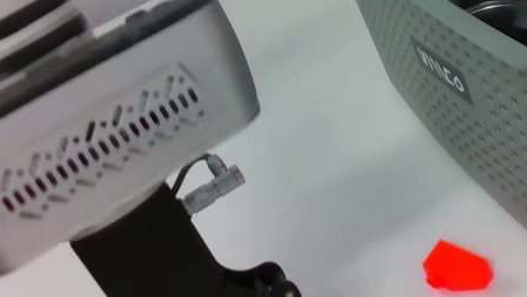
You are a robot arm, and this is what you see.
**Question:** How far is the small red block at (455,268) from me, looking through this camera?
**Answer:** 38.0 cm

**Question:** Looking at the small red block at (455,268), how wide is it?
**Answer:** 2.2 cm

